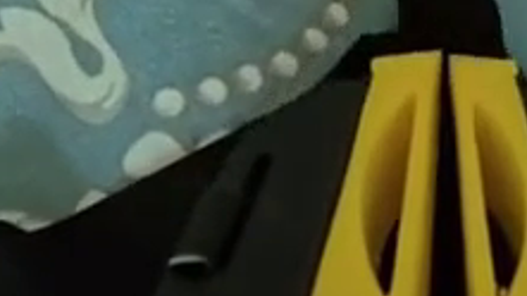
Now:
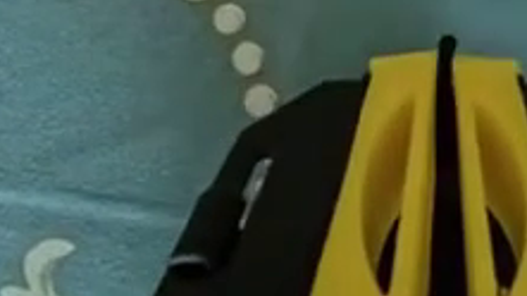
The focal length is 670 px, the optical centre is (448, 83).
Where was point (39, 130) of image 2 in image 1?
out of view
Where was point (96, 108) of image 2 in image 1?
out of view
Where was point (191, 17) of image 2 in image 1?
out of view
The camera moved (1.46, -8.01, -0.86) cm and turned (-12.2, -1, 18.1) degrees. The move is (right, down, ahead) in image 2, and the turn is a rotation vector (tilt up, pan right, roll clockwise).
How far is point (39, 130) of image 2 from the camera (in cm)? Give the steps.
Same point in image 1: out of view, so can't triangulate
Depth ≈ 17.2 cm
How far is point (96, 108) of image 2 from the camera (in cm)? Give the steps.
Same point in image 1: out of view, so can't triangulate
Depth ≈ 18.0 cm
